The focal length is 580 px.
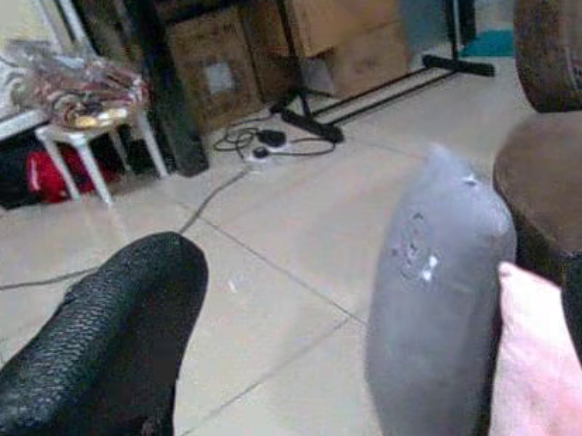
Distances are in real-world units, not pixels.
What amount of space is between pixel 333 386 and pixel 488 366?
376 millimetres

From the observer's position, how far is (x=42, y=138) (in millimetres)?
1752

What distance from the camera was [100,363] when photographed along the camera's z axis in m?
0.067

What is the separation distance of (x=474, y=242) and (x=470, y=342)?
0.112m

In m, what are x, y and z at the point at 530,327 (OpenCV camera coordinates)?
(0.216, 0.098, 0.499)

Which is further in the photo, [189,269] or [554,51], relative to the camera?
[554,51]

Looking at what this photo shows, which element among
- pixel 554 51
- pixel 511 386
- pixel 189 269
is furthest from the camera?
pixel 554 51

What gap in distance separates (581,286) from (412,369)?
0.599 metres

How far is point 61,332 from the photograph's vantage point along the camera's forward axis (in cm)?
6.9

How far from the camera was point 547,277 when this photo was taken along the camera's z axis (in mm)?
569

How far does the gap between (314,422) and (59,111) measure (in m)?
1.150

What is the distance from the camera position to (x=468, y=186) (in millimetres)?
634

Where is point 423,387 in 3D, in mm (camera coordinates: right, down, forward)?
(155, 197, 654)

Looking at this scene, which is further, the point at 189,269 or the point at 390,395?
the point at 390,395

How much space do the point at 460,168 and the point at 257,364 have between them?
0.544m

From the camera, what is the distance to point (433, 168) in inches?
28.25

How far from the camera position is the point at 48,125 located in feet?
5.700

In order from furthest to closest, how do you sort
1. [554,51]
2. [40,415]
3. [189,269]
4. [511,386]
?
[554,51], [511,386], [189,269], [40,415]

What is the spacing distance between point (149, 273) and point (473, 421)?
0.659m

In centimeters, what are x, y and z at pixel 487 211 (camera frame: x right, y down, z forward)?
(20.3, -0.7, 57.8)

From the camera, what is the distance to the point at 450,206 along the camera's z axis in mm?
625

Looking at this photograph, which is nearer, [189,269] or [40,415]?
[40,415]

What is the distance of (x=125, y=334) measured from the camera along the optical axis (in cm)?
7.2
